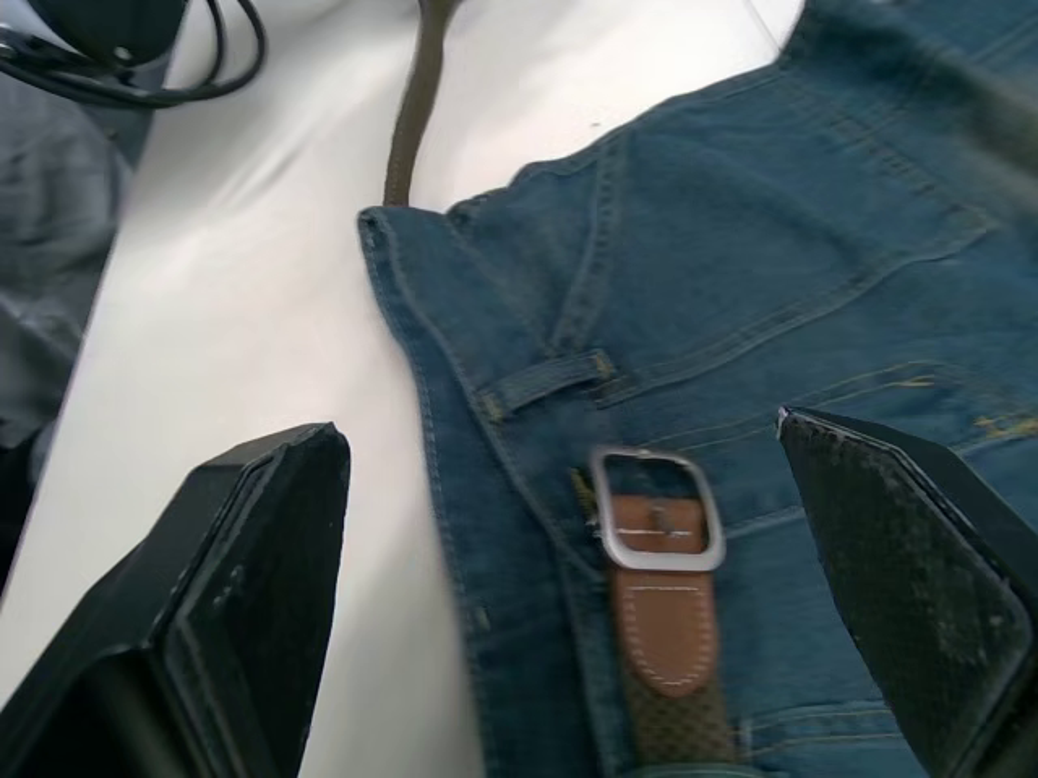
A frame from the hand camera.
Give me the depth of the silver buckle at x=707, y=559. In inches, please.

I'd say 7.4 in.

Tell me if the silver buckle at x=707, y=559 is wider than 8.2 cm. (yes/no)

no

